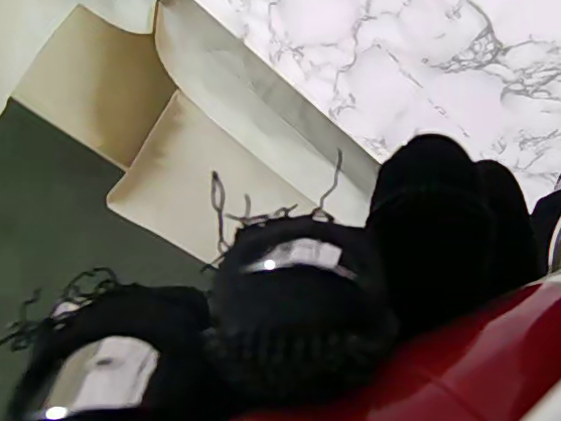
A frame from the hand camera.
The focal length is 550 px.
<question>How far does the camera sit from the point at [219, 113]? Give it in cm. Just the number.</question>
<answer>66.5</answer>
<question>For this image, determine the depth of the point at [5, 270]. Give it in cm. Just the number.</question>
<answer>55.8</answer>
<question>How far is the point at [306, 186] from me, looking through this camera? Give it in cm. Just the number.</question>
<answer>74.3</answer>
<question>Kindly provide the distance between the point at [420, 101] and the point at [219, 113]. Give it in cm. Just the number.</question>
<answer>28.4</answer>
